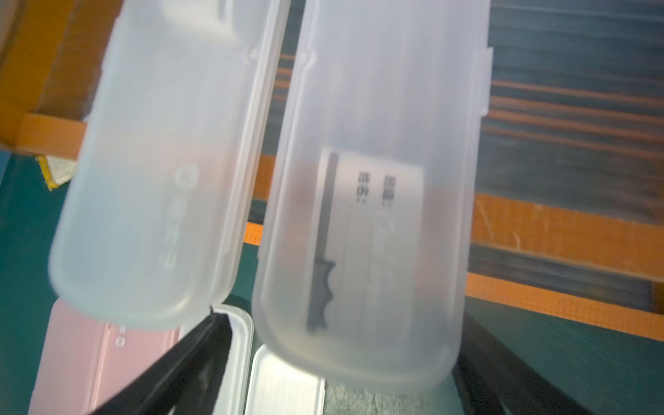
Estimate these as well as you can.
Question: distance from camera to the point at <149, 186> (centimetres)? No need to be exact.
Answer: around 10 cm

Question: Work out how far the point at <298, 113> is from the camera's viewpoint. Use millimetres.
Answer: around 95 mm

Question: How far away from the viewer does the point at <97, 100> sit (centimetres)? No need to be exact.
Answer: around 10 cm

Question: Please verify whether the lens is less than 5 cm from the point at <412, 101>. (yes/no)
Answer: no

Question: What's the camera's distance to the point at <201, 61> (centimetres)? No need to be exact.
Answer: around 10 cm

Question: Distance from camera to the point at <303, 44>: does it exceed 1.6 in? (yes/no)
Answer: yes

